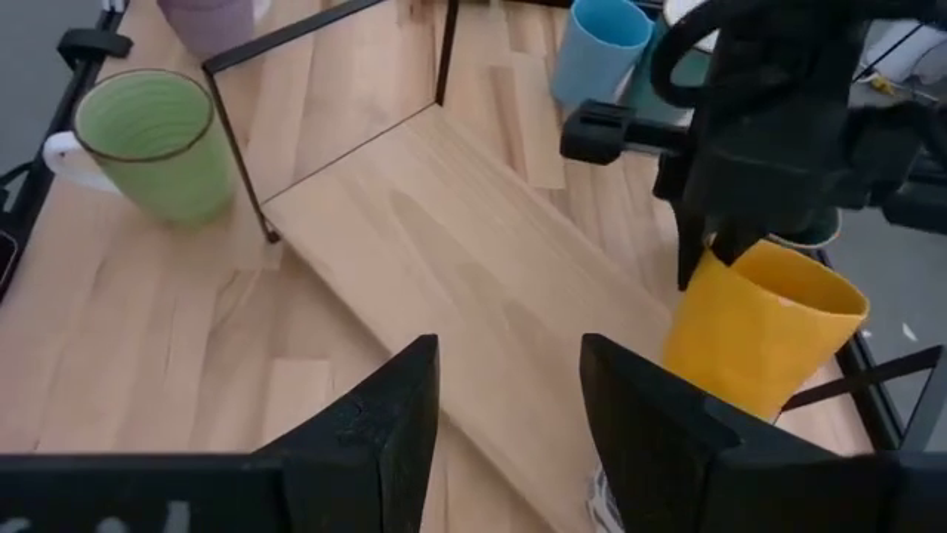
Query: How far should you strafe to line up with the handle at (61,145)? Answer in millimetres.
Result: Should be 296 millimetres left.
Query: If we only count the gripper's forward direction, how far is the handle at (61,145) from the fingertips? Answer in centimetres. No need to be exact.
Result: Approx. 24 centimetres.
